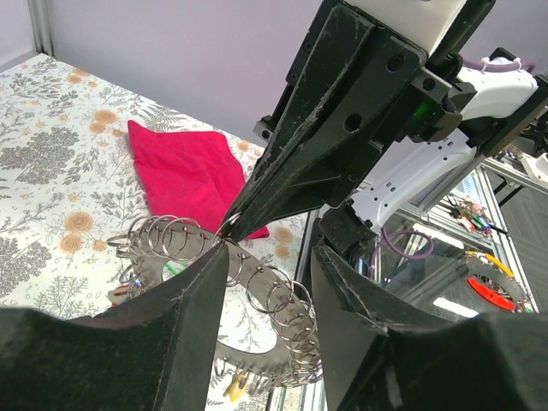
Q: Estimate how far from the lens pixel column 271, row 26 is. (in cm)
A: Depth: 67.0cm.
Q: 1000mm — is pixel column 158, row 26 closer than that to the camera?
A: yes
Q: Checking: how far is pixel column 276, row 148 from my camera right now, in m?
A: Estimated at 0.162m.
